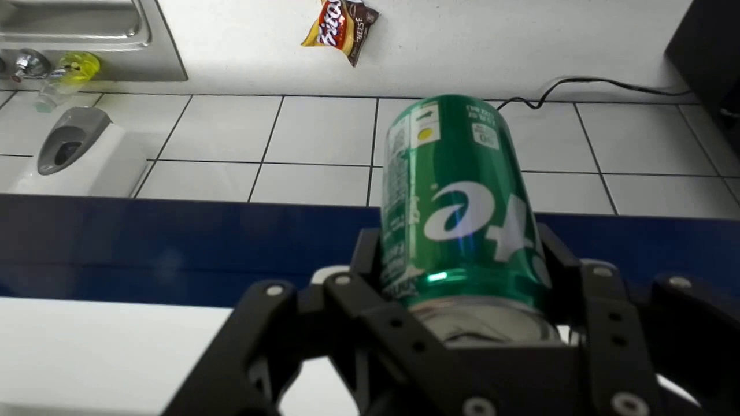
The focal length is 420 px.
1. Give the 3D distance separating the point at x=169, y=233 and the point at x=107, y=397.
approx. 22.0 centimetres
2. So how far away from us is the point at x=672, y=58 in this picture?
approx. 76.3 centimetres
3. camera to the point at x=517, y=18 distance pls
approx. 74.6 centimetres
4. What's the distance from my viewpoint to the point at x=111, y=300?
approx. 22.4 centimetres
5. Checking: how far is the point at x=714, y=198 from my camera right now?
approx. 71.7 centimetres
